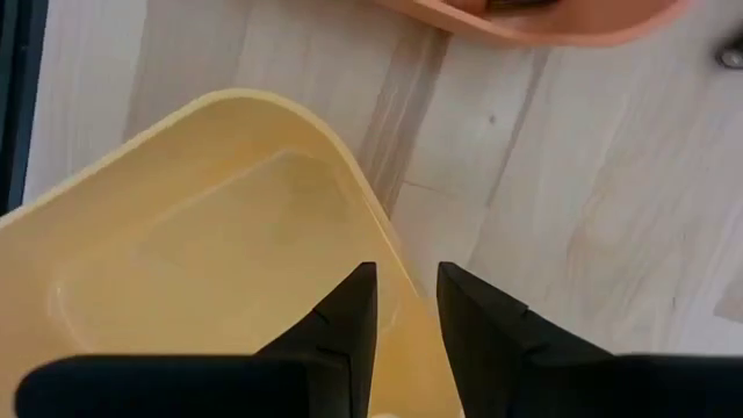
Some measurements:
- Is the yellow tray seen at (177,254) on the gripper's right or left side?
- Left.
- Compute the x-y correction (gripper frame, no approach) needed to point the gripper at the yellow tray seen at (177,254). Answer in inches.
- Left 4.3 inches; down 1.2 inches.
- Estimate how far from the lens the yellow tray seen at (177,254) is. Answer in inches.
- 7.3 inches.
